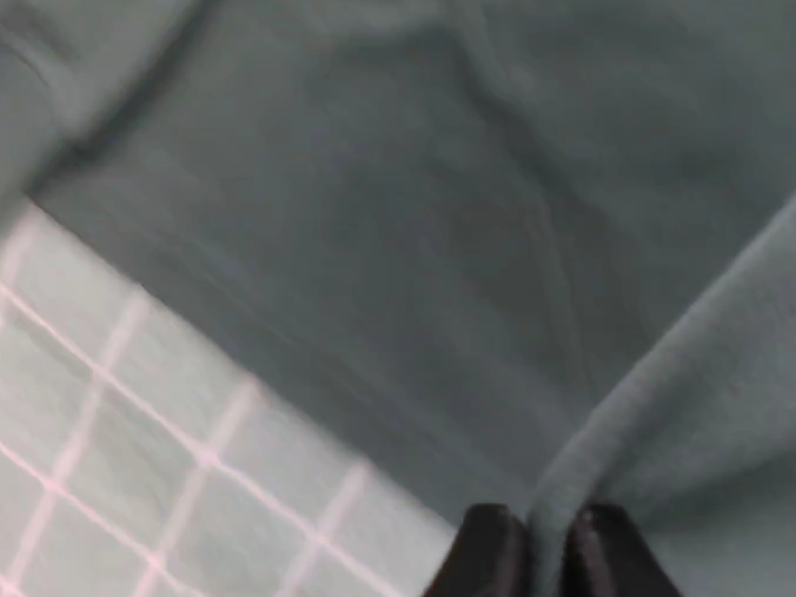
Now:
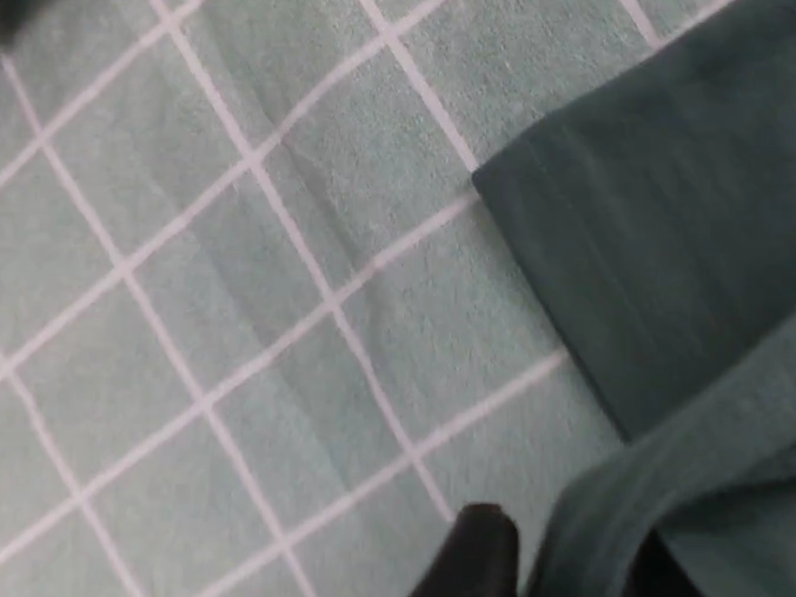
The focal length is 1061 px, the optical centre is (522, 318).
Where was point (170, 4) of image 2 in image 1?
out of view
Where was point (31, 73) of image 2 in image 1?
out of view
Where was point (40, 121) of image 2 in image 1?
out of view
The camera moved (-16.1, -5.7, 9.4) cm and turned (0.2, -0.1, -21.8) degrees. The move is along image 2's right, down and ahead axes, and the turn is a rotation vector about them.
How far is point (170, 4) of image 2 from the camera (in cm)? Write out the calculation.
Match in image 1: out of view, so can't triangulate
Depth ≈ 26.7 cm
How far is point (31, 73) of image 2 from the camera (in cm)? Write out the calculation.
Match in image 1: out of view, so can't triangulate
Depth ≈ 28.5 cm
